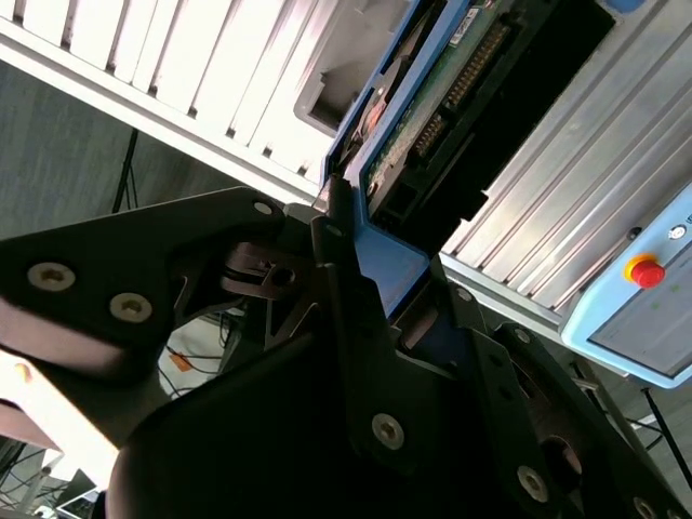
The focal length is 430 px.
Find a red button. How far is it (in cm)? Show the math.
Pixel: (648, 273)
Endpoints: (633, 259), (654, 286)
Size in pixels = sqrt((654 - 633)^2 + (286 - 259)^2) = 34 px
Actual size: about 3.4 cm
Distance = focal length * actual size / size in pixels = 430 * 3.4 / 34 = 43.0 cm
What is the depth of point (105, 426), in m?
0.06
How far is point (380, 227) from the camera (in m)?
0.14
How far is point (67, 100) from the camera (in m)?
1.17
